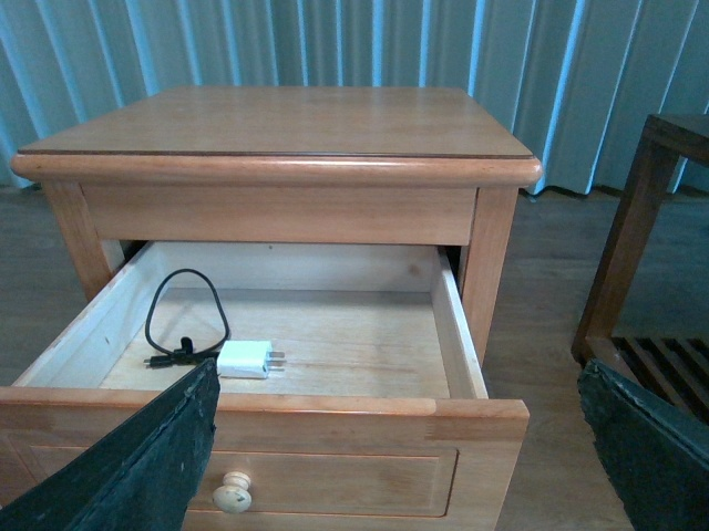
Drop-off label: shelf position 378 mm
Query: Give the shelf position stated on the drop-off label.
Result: The shelf position is 378 mm.
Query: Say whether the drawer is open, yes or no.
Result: Yes, it is open.
Query: Can you tell me which is farther away, the surface at (671, 477) or the surface at (581, 53)?
Result: the surface at (581, 53)
Query: For this image, determine the depth of the charger at (245, 358). I need it in mm.
Result: approx. 413 mm
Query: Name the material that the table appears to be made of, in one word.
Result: Wood
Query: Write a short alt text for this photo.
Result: An open wooden drawer holds a black cable and a white plug adapter.
Query: Which object, the surface at (297, 413) or the surface at (540, 164), has more distance to the camera?
Result: the surface at (540, 164)
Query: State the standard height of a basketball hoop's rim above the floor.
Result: 10 feet (about 3.05 m)
